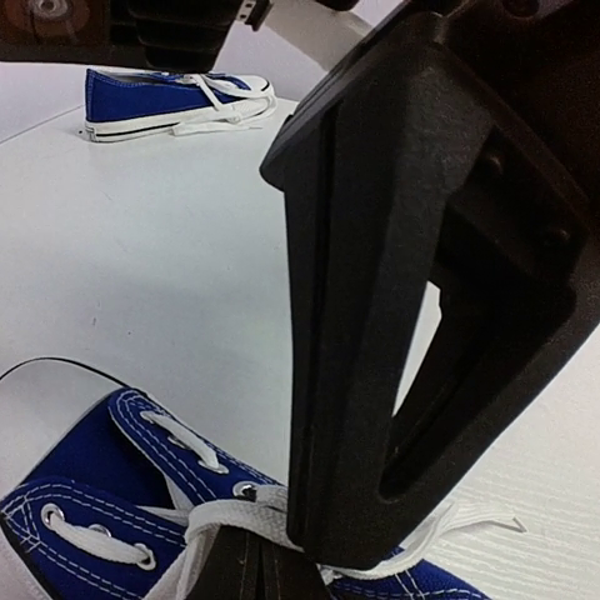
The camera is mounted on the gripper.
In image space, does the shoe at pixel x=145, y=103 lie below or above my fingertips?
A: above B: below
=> A: above
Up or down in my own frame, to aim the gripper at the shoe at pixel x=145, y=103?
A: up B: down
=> A: up
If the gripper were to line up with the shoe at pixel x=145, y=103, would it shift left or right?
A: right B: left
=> B: left
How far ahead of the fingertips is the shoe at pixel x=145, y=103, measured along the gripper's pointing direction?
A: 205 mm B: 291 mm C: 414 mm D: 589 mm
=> C: 414 mm
